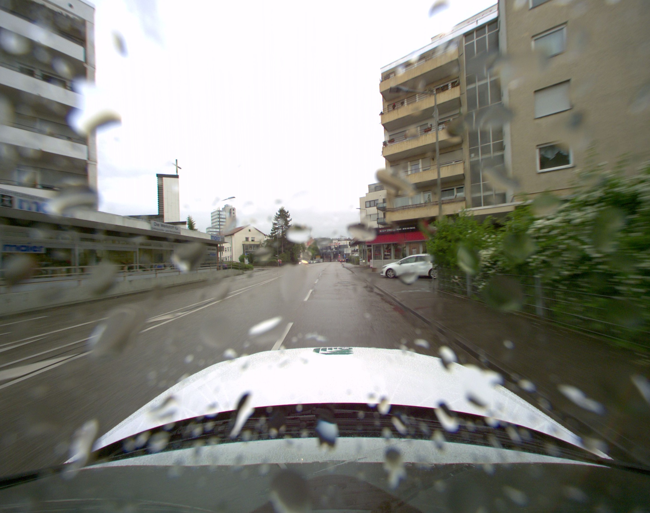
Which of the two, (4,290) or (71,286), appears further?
(71,286)

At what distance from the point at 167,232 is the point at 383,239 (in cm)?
1646

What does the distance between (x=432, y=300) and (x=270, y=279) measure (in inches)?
521

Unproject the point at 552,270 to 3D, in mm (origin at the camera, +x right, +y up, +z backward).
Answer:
(4107, -276, -4481)

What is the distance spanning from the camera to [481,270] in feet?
22.6

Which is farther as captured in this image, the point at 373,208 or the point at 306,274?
the point at 373,208

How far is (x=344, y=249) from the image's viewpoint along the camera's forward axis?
254ft

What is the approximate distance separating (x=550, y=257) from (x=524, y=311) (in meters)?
1.75

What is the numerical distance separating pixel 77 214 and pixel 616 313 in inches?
692

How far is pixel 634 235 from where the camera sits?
3.29 meters

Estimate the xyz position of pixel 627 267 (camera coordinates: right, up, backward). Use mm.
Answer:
(4089, -163, -3343)

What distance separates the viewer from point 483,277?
22.7 feet

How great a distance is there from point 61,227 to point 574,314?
61.6 ft

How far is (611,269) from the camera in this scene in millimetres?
3534

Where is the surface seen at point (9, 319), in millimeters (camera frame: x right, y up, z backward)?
(-10754, -2147, -8167)

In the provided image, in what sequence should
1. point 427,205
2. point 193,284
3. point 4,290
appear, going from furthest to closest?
point 193,284, point 427,205, point 4,290

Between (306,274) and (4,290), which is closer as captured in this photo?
(4,290)

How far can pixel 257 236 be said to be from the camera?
7094 cm

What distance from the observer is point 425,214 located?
61.8ft

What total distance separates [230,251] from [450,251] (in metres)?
62.8

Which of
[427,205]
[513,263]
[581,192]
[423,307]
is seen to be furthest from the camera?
[427,205]

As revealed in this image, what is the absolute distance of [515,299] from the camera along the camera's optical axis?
19.5ft

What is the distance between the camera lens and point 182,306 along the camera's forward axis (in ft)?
26.8
